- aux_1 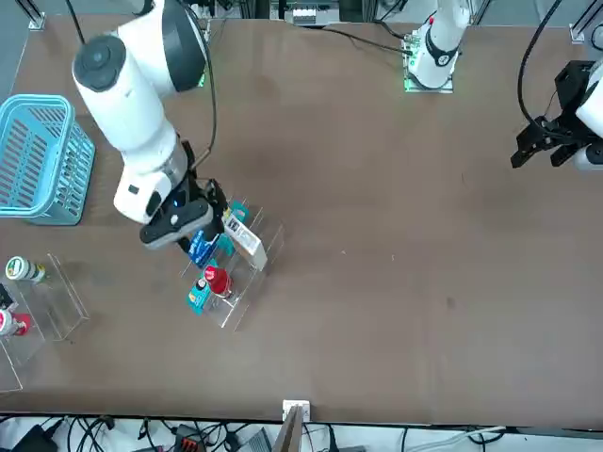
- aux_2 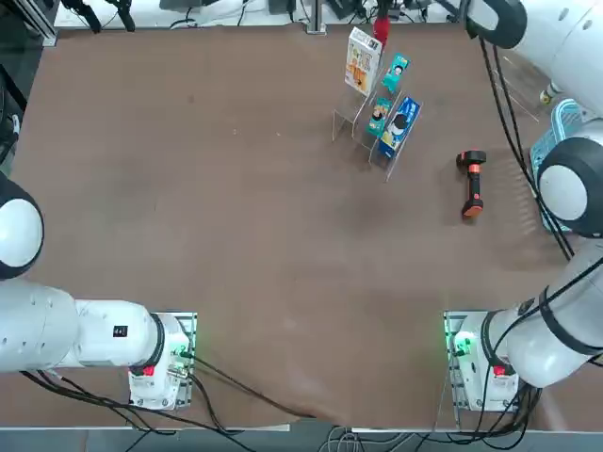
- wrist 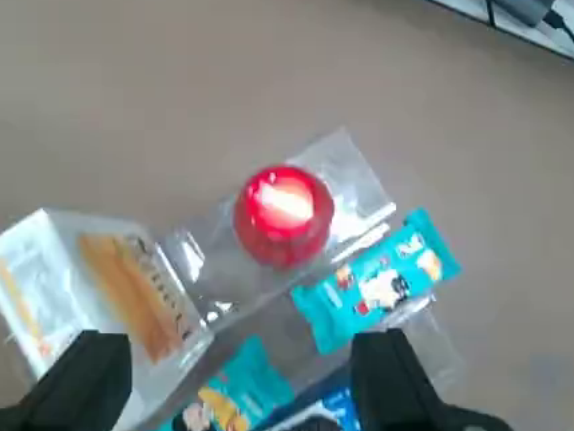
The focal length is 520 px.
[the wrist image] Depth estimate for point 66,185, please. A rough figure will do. Approximately 52cm.
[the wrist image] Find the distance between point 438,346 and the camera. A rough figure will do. Approximately 52cm.
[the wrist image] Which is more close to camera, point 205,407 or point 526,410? Point 205,407.
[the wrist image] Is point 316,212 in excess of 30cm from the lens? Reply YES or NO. NO.
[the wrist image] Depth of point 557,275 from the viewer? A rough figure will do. Approximately 52cm.
